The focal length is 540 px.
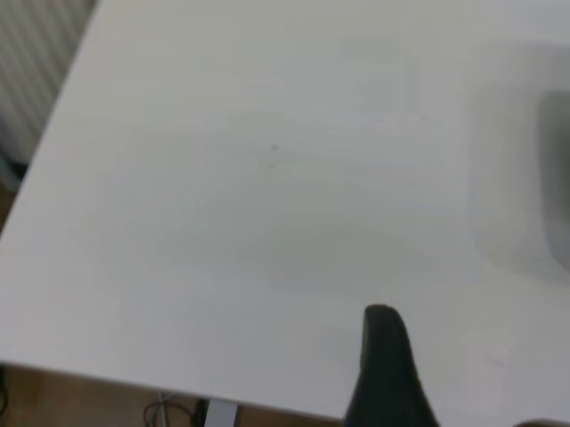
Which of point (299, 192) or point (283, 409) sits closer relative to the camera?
point (283, 409)

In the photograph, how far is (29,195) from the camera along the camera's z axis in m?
0.485

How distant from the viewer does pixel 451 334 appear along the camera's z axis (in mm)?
433

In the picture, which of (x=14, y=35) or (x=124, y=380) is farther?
(x=14, y=35)

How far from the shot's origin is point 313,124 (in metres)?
0.525

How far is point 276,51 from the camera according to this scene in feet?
1.859

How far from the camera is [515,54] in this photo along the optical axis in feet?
1.875

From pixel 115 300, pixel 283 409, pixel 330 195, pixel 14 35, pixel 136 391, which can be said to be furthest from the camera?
pixel 136 391

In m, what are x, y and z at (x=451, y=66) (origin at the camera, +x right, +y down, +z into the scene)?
(0.165, -0.158, 0.563)

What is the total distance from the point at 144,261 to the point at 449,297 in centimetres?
25.3

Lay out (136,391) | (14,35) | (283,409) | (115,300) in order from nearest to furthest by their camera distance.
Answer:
1. (283,409)
2. (115,300)
3. (14,35)
4. (136,391)

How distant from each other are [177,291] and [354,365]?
6.04 inches

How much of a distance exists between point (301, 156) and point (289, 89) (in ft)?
0.263

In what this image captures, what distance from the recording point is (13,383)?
1.249 m

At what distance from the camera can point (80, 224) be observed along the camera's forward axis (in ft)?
1.550

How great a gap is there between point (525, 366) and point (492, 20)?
37.1 centimetres

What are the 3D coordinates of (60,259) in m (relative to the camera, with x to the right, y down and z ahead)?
(-0.192, 0.033, 0.457)

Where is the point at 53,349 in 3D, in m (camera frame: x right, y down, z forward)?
(-0.182, 0.100, 0.423)

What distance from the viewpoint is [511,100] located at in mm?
545

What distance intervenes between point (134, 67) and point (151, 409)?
0.903 meters

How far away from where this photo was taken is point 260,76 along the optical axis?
0.551 metres

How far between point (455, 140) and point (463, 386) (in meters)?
0.228

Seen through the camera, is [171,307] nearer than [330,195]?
Yes
